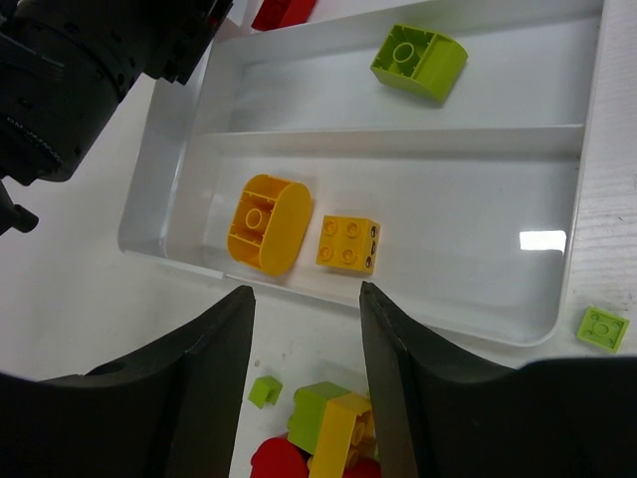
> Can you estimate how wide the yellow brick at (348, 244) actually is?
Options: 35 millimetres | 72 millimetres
35 millimetres
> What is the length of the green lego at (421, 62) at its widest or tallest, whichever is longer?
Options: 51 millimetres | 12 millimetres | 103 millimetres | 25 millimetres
51 millimetres
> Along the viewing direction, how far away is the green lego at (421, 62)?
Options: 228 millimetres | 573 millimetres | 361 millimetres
228 millimetres
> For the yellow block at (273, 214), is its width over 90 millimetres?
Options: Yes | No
No
